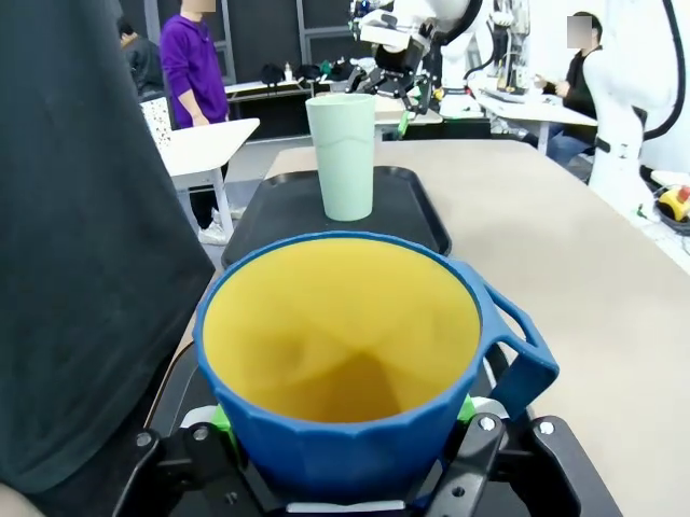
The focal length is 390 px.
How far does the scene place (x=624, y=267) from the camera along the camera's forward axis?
0.38 metres

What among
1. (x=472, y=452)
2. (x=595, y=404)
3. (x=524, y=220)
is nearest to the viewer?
(x=472, y=452)

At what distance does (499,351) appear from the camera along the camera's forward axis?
278 mm

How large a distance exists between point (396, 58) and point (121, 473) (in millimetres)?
665

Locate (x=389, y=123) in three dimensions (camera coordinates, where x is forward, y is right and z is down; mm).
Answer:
(1630, 198, -619)

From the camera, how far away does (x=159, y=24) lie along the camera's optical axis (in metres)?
3.77

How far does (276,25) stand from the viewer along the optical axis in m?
3.94

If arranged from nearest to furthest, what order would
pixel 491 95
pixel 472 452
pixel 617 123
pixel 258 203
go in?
pixel 472 452, pixel 258 203, pixel 617 123, pixel 491 95

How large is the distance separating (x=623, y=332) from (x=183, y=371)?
38.9 centimetres

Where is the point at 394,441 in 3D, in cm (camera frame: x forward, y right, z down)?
(7.6, 1.0, 3.7)

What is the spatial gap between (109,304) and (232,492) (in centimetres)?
26.2

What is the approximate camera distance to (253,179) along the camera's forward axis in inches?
131.17

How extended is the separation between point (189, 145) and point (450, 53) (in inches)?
51.41

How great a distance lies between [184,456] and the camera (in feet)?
0.30

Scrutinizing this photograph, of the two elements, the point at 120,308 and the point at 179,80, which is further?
the point at 179,80

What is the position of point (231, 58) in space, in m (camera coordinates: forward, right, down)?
(4.101, -1.356, -2.465)

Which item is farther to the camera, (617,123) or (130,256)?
(617,123)

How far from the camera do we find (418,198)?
1.865 ft

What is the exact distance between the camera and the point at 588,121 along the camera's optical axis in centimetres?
171.3

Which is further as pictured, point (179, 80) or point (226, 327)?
point (179, 80)

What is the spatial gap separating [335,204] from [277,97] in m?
3.98

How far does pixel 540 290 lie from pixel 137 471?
1.241 ft

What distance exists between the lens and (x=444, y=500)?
7.2 cm
